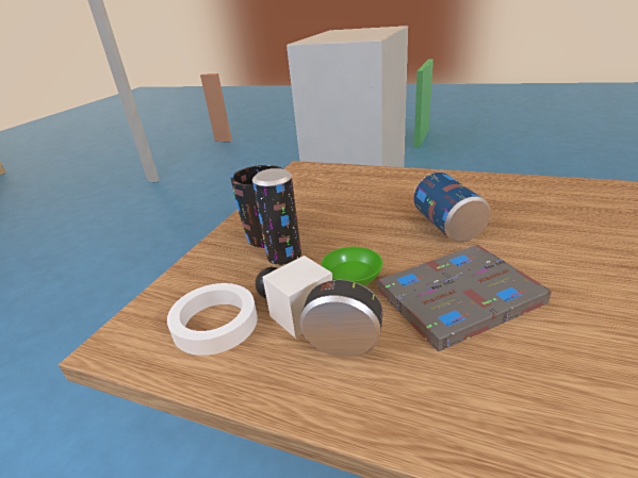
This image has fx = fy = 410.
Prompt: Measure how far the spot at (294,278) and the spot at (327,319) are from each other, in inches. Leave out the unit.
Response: 3

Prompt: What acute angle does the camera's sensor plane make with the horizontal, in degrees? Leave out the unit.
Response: 59

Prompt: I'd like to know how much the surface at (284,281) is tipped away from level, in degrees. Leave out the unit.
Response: 0

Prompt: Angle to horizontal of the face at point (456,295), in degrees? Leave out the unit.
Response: 0

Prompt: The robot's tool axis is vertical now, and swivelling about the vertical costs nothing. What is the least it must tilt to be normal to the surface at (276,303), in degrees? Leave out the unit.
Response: 90

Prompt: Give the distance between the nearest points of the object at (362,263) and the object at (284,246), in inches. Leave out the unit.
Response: 2

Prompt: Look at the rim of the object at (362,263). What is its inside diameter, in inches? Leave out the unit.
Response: 3

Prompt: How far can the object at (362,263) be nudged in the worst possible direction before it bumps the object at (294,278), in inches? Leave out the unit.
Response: 1

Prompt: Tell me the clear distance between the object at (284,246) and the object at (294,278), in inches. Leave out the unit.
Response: 3

